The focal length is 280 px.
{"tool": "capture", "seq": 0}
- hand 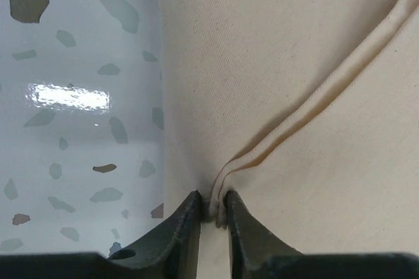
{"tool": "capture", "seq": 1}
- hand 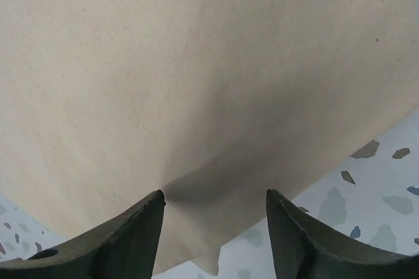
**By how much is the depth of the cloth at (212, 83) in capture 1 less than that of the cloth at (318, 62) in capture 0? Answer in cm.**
3.3 cm

